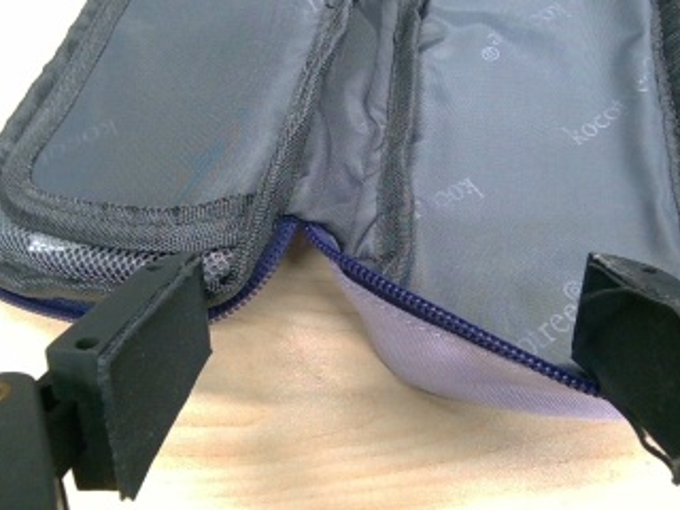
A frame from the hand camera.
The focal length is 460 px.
From where the camera stands, is the pencil case at pixel (x=496, y=179) or point (x=426, y=30) closer? Answer: The pencil case at pixel (x=496, y=179).
From where the camera stands, is point (x=619, y=432) or point (x=672, y=103) closer? Answer: Point (x=619, y=432).
From where the camera stands, is point (x=188, y=485) or point (x=625, y=124) closer? Answer: Point (x=188, y=485).
